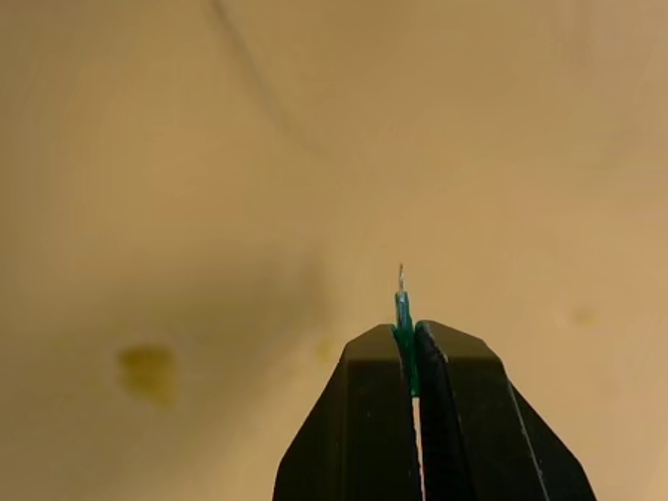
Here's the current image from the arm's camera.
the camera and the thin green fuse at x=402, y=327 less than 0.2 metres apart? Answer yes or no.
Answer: yes
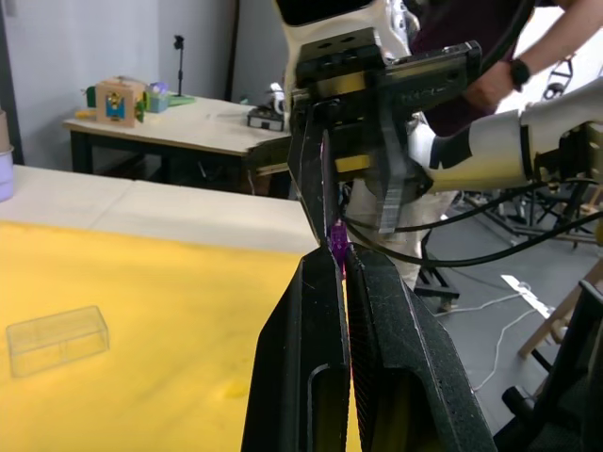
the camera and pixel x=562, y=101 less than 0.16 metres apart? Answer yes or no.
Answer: no
